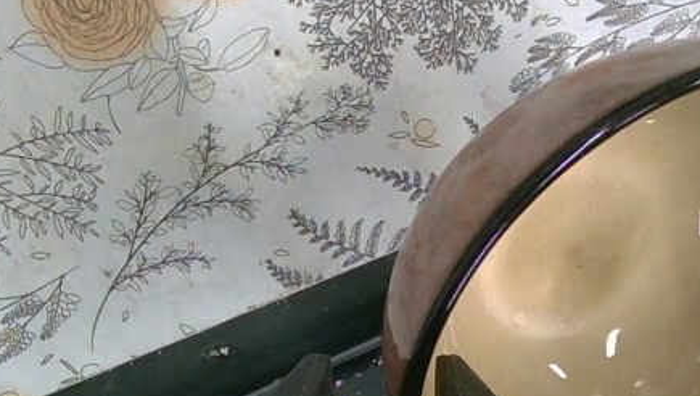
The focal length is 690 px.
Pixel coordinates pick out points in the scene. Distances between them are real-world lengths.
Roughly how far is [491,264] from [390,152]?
0.282 feet

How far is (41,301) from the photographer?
0.237 metres

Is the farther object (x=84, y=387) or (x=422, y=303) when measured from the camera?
(x=84, y=387)

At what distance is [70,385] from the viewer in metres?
0.242

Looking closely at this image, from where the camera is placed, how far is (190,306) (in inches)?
9.67

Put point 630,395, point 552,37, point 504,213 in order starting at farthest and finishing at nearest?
point 552,37 → point 630,395 → point 504,213

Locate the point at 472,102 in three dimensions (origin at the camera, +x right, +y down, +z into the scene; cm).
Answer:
(4.5, -3.4, 25.4)

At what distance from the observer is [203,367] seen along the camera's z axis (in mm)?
252

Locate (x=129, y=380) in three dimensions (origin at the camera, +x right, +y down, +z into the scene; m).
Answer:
(-0.079, 0.066, 0.248)

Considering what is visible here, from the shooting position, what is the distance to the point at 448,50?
25.0cm

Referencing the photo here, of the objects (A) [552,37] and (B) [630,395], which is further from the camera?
(A) [552,37]

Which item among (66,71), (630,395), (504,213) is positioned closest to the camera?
(504,213)

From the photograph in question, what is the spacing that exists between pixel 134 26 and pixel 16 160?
5.7cm

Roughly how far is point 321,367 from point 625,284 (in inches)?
3.80

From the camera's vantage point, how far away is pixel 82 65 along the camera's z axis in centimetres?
23.0

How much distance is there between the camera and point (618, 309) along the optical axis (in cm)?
18.3

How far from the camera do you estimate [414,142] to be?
25.2cm

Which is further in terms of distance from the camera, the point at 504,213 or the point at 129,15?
the point at 129,15

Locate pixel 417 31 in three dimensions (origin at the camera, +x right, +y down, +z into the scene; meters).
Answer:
(0.024, -0.057, 0.247)

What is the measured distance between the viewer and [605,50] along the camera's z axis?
0.854 feet

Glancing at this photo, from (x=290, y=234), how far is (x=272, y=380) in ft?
0.187

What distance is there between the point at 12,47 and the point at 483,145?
0.163 meters

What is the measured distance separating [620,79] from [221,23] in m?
0.150
